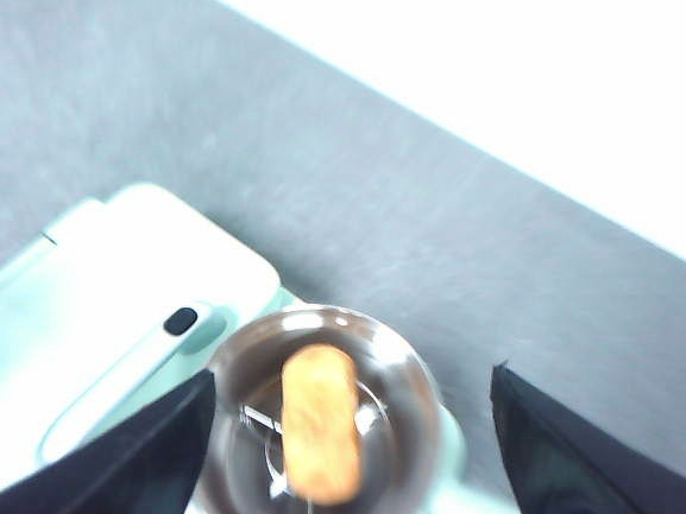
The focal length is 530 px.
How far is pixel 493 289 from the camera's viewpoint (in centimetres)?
52.9

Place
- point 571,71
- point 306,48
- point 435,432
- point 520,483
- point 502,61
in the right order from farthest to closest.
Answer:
point 306,48
point 502,61
point 571,71
point 435,432
point 520,483

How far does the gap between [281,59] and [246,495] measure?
52.5 cm

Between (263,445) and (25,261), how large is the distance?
0.23 m

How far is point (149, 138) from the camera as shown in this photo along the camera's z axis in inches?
23.66

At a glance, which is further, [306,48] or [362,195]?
[306,48]

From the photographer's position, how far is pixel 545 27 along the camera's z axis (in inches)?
19.56

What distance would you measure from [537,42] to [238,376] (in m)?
0.41

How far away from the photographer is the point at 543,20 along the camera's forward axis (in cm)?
49.3

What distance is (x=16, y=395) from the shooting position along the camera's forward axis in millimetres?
359

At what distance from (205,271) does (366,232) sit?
0.20 meters

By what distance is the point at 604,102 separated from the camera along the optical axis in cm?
51.1

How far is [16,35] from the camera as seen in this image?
0.67 metres

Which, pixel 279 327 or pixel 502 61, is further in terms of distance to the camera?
pixel 502 61

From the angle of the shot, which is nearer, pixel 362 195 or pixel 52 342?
pixel 52 342

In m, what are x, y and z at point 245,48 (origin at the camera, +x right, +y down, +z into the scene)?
(-0.123, -0.265, 0.683)

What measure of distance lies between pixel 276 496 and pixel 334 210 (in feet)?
1.00

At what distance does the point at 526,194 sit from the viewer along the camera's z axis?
593 millimetres

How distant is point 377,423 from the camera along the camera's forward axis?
0.36 m

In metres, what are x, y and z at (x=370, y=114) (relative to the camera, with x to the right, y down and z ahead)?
(0.033, -0.171, 0.640)

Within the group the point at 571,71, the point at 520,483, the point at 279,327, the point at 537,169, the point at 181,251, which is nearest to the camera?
the point at 520,483

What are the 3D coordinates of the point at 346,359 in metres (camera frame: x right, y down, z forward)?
(0.002, 0.066, 0.344)

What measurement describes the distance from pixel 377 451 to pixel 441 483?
4.5 cm
